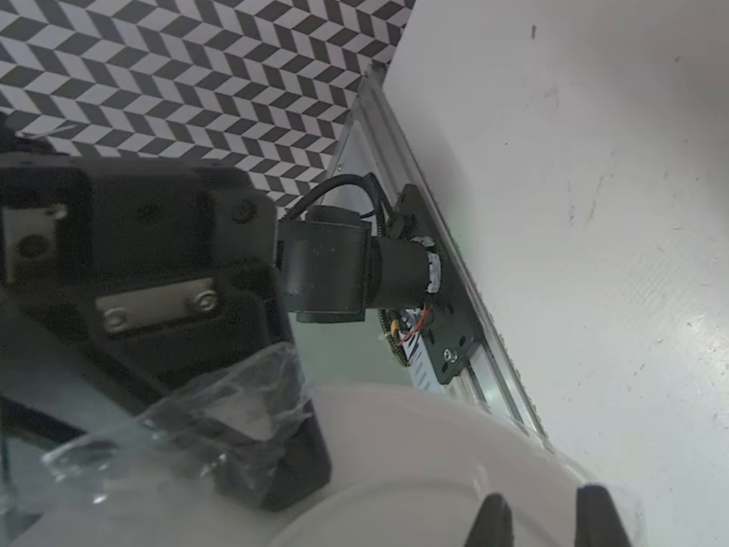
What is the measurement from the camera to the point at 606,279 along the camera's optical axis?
0.297 meters

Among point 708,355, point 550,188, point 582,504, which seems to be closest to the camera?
point 582,504

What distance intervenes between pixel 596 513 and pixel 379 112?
552 mm

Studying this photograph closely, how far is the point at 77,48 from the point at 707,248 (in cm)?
59.1

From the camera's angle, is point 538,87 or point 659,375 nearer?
point 659,375

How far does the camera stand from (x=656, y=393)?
0.871 ft

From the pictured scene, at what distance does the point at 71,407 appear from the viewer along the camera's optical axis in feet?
0.507

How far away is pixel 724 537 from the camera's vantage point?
23.2cm

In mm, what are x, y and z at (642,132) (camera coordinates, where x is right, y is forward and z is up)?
(167, 276, 79)

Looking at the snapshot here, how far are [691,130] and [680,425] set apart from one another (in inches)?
5.95

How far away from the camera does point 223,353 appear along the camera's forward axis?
165 mm

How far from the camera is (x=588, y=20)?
31.7cm

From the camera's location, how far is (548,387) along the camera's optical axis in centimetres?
33.6

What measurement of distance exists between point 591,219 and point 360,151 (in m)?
0.369

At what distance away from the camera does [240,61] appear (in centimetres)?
60.6

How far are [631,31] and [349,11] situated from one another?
37.1cm

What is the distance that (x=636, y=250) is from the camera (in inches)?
10.95

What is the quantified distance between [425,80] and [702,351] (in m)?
0.362

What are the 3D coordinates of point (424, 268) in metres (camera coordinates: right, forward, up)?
(0.057, 0.464, 0.005)

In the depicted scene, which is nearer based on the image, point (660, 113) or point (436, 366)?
point (660, 113)

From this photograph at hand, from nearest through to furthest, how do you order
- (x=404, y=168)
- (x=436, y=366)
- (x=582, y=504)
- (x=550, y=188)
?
1. (x=582, y=504)
2. (x=550, y=188)
3. (x=436, y=366)
4. (x=404, y=168)

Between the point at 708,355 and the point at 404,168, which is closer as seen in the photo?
the point at 708,355

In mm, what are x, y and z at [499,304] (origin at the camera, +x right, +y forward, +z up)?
(105, 383, -22)
